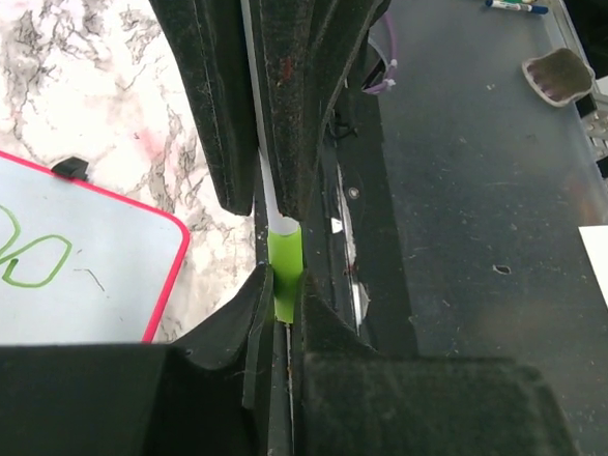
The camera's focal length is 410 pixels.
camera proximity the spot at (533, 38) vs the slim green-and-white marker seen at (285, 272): slim green-and-white marker seen at (285, 272)
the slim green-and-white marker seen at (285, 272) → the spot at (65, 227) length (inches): 7.6
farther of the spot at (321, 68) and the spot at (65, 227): spot at (65, 227)
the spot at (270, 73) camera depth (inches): 3.1
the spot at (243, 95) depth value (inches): 3.5
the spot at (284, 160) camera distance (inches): 3.6
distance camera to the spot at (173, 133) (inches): 14.8
